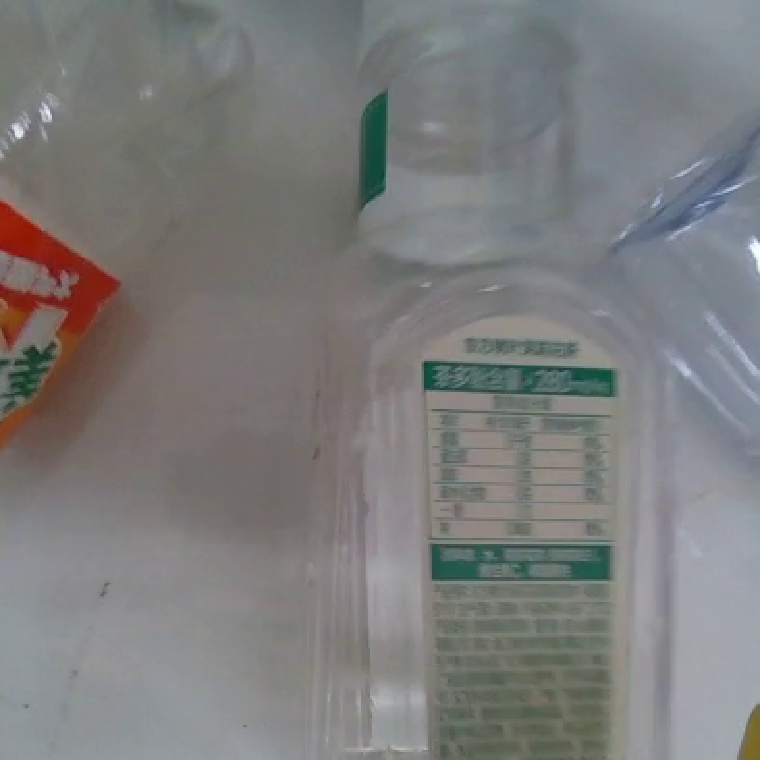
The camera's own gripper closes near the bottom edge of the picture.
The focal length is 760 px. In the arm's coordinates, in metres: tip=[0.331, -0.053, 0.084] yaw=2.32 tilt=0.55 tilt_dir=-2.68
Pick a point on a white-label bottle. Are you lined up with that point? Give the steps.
White-label bottle: pixel (521, 639)
Spot straight below the gripper: (346, 719)
Gap right in the picture: about 0.024 m
Gap up in the picture: about 0.011 m
Picture right, in the arm's axes = (cos(yaw), sin(yaw)) = (cos(2.32), sin(2.32)) = (-0.681, 0.732)
Picture up, in the arm's axes = (-sin(yaw), cos(yaw)) = (-0.732, -0.681)
Move = gap right * picture right + gap up * picture up = 0.024 * (-0.681, 0.732) + 0.011 * (-0.732, -0.681) = (-0.024, 0.010) m
Target = tip + move = (0.331, -0.053) + (-0.024, 0.010) = (0.307, -0.043) m
Distance to move = sqrt((-0.024)^2 + 0.010^2) = 0.026 m
Lined up (within 0.02 m)? 0.026 >= 0.02, so no
